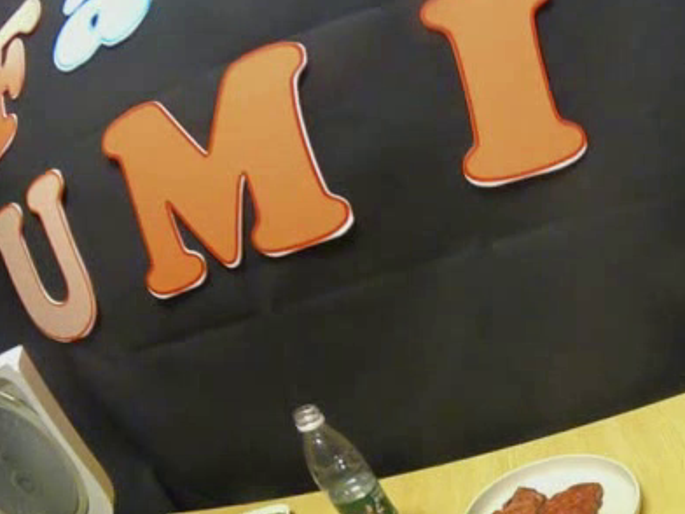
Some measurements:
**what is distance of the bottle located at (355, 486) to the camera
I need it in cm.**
54.6 cm.

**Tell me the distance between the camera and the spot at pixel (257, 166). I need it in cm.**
76.8 cm.

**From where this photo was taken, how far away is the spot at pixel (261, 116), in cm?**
75.5 cm.

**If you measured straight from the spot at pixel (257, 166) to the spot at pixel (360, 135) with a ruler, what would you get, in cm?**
15.4 cm.

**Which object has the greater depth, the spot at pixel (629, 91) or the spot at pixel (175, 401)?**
The spot at pixel (175, 401).

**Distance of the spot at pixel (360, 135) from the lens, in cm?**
72.0 cm.

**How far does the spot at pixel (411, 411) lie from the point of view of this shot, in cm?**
77.4 cm.

